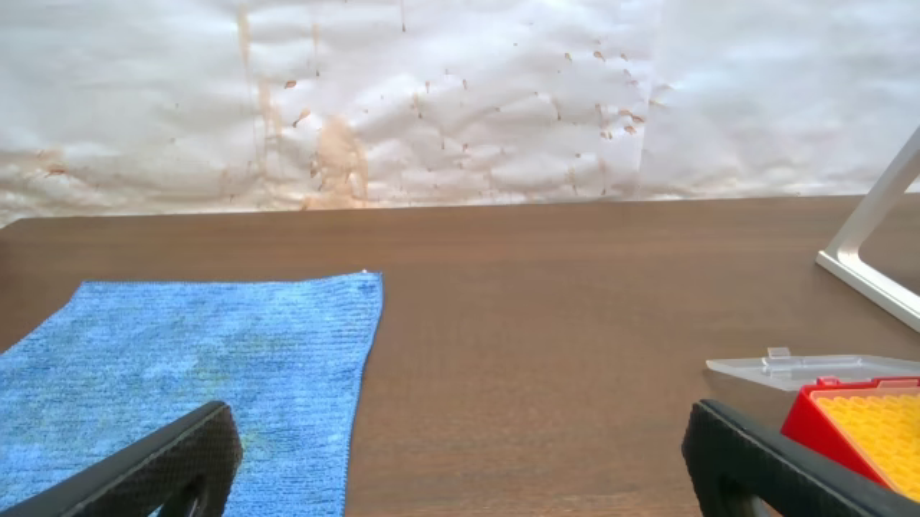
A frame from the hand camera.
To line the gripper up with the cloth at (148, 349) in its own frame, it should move 25.7 cm left and 15.6 cm down.
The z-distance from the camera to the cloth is 37.2 cm.
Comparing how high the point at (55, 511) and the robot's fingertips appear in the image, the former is lower.
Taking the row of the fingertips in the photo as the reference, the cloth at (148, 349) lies above it.
